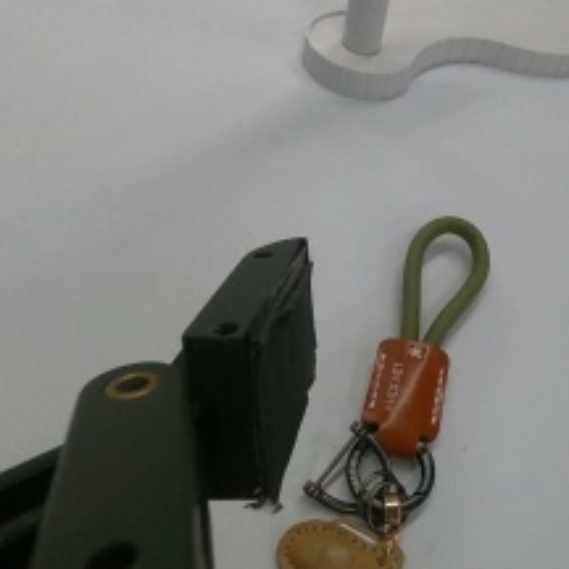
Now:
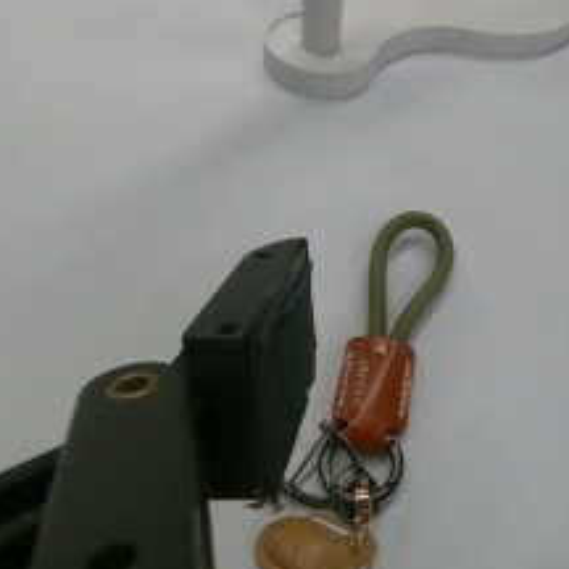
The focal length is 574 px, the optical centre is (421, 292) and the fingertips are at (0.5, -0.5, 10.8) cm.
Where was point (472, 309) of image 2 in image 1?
[504, 318]
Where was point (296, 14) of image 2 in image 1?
[339, 13]
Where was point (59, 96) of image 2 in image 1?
[91, 73]
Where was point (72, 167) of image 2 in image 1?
[98, 146]
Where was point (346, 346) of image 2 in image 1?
[378, 347]
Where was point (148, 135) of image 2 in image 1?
[181, 120]
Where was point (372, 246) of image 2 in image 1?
[407, 249]
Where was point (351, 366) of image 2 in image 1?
[384, 368]
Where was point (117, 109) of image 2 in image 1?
[150, 91]
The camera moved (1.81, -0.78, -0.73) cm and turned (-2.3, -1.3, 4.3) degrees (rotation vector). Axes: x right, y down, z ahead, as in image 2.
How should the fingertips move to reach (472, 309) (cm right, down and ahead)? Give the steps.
In image 1: (504, 318)
Lens distortion: small
Corrected for the turn = (504, 318) rotated by (2.3, 1.3, -4.3) degrees = (518, 288)
Parallax in x = 518 - 472 = 46 px
Pixels from centre = 518 - 421 = 97 px
Depth = (focal length * move right - pixels from centre * move ahead) / parallax = (574 * 1.81 - 97 * (-0.73)) / 46 = (1038.94 - (-70.81)) / 46 = 1109.75 / 46 = 24.1 cm
Right of the camera = (x - centre x) * depth / focal length = (472 - 421) * 24.1 / 574 = 2.1 cm
Down from the camera = (y - centre y) * depth / focal length = (309 - 292) * 24.1 / 574 = 0.7 cm
Offset = (right, down, depth) - fingertips = (2.1, 0.7, 24.1) - (0.5, -0.5, 10.8) = (1.6, 1.2, 13.3) cm
Between the fingers? no
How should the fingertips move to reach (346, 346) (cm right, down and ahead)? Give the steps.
In image 1: (378, 347)
Lens distortion: small
Corrected for the turn = (378, 347) rotated by (2.3, 1.3, -4.3) degrees = (395, 326)
Parallax in x = 395 - 346 = 49 px
Pixels from centre = 395 - 421 = -26 px
Depth = (focal length * move right - pixels from centre * move ahead) / parallax = (574 * 1.81 - (-26) * (-0.73)) / 49 = (1038.94 - 18.98) / 49 = 1019.96 / 49 = 20.8 cm
Right of the camera = (x - centre x) * depth / focal length = (346 - 421) * 20.8 / 574 = -2.7 cm
Down from the camera = (y - centre y) * depth / focal length = (346 - 292) * 20.8 / 574 = 2.0 cm
Offset = (right, down, depth) - fingertips = (-2.7, 2.0, 20.8) - (0.5, -0.5, 10.8) = (-3.2, 2.5, 10.0) cm
Between the fingers? no
